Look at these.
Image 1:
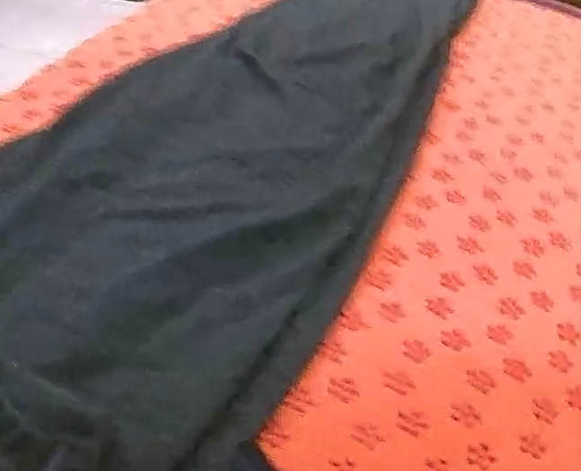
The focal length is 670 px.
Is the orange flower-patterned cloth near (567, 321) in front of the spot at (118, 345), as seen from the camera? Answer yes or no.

No

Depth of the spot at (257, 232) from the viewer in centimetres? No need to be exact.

30 cm

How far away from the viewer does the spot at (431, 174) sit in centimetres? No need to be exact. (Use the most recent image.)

37 cm

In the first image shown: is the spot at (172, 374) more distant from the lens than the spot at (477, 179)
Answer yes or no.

No

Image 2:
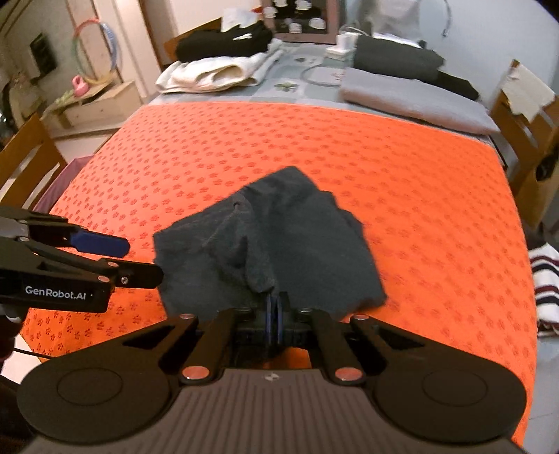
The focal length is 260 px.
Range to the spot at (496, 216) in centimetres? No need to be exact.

26 cm

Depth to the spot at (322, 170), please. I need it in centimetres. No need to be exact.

33 cm

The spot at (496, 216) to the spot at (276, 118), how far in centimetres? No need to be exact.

38 cm

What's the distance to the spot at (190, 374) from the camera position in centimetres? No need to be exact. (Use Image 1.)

25 cm

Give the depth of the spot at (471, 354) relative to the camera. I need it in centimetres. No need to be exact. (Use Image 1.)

28 cm

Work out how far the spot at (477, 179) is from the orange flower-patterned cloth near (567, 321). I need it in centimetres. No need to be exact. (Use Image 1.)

11 cm

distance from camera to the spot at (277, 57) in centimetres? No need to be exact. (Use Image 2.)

60 cm

